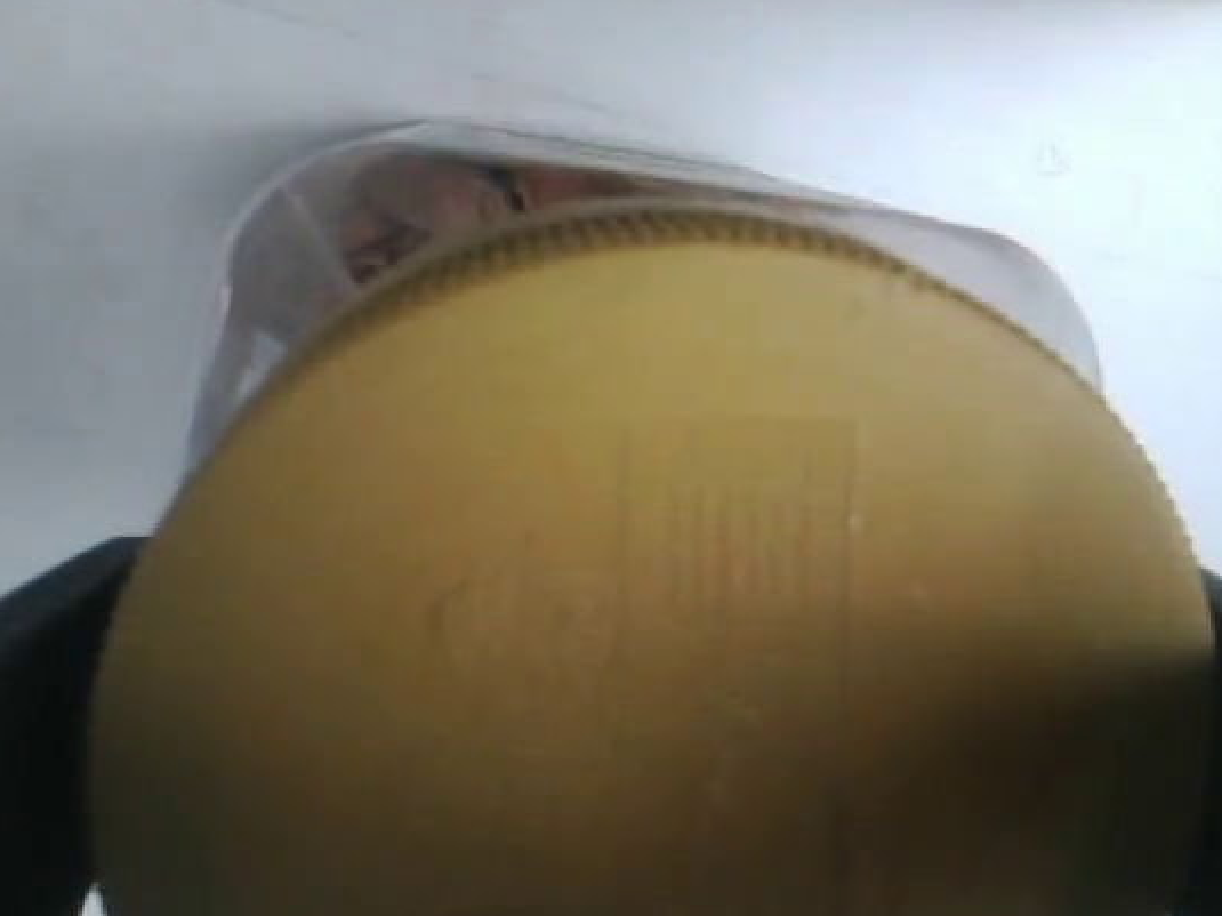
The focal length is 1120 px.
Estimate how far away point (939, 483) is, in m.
0.08
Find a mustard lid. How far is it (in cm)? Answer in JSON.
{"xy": [652, 551], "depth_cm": 7.7}
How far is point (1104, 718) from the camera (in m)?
0.08
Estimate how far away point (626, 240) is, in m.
0.07
